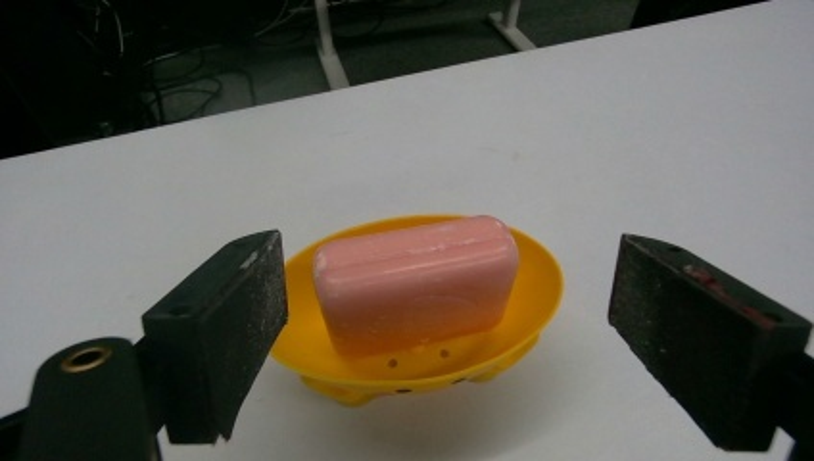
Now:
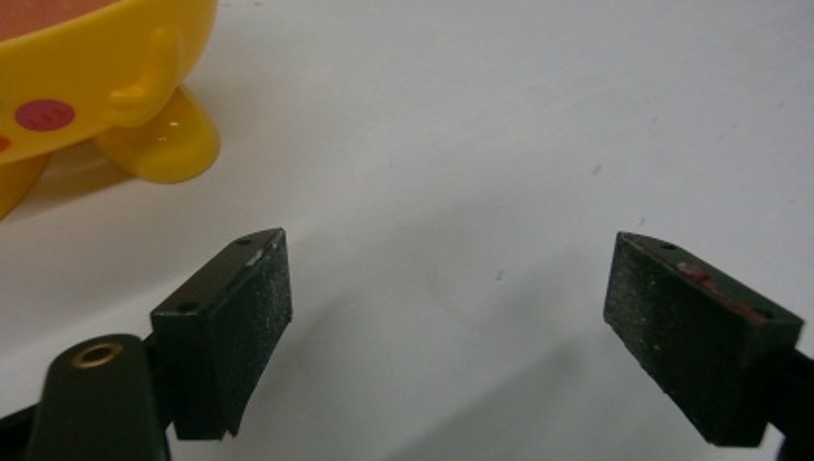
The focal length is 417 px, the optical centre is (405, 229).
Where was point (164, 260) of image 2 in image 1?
[479, 442]
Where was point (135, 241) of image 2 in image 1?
[459, 423]
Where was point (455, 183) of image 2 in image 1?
[666, 418]
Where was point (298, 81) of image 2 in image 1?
hidden
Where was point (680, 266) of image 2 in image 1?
on the gripper
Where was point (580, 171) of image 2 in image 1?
hidden
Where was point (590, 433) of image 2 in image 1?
out of view
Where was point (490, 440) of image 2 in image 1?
out of view
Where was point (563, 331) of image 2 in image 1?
out of view
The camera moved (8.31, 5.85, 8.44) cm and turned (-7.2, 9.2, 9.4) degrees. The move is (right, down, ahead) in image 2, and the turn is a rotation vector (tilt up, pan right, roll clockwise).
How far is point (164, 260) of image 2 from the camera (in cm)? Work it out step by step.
Same point in image 1: (479, 442)
Lens distortion: small
Without the rotation = (479, 442) rotated by (7.2, -9.2, -9.4) degrees = (437, 368)
Disparity in x = 437 - 164 = 273 px
Pixels from centre = 437 - 405 = 32 px
Depth = (focal length * move right - pixels from centre * move ahead) / disparity = (417 * 8.31 - 32 * 8.44) / 273 = (3465.27 - 270.08) / 273 = 3195.19 / 273 = 11.7 cm
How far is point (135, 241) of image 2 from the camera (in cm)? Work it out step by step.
Same point in image 1: (459, 423)
Lens distortion: small
Without the rotation = (459, 423) rotated by (7.2, -9.2, -9.4) degrees = (416, 355)
Disparity in x = 416 - 135 = 281 px
Pixels from centre = 416 - 405 = 11 px
Depth = (focal length * move right - pixels from centre * move ahead) / disparity = (417 * 8.31 - 11 * 8.44) / 281 = (3465.27 - 92.84) / 281 = 3372.43 / 281 = 12.0 cm
